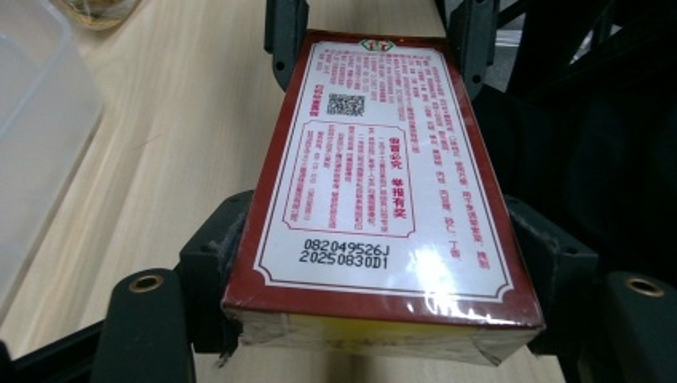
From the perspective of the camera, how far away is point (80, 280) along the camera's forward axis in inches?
6.04

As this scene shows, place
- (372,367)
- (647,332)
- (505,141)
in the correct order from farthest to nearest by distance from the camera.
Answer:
(505,141)
(372,367)
(647,332)

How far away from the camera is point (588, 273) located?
6.5cm

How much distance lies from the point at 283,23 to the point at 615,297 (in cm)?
12.2

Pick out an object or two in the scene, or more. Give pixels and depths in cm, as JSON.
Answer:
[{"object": "box", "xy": [376, 177], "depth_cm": 8.2}]

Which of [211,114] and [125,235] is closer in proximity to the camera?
[125,235]

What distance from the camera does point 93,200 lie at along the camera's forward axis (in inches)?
6.86

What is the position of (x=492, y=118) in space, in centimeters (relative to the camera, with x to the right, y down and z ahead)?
(13.5, -6.4, 30.3)

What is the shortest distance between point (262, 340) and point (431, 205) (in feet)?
0.154

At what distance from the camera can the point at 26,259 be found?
15.1 cm

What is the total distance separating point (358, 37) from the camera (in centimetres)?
13.2

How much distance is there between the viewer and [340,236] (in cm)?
7.2

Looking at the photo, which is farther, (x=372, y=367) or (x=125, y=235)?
(x=125, y=235)

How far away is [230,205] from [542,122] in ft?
0.977

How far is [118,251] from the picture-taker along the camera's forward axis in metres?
0.161

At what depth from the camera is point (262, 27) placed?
25.9 centimetres

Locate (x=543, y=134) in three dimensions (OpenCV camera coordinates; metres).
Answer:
(0.172, -0.048, 0.288)

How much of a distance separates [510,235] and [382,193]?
28 millimetres
